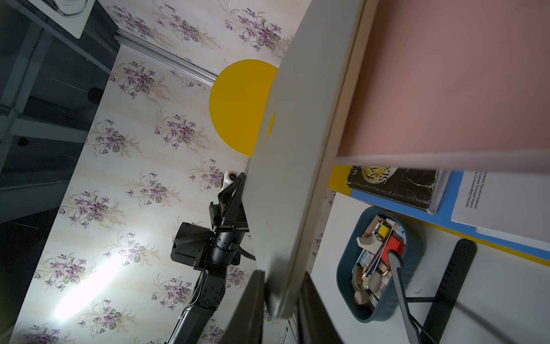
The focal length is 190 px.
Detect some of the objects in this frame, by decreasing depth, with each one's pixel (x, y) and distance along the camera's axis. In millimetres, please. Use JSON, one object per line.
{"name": "red eraser", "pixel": [393, 244], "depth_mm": 462}
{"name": "yellow round disc", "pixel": [239, 95], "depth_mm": 428}
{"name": "teal plastic container", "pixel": [414, 251], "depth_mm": 406}
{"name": "black book", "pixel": [424, 190], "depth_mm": 304}
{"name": "blue folder", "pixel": [442, 218], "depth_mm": 286}

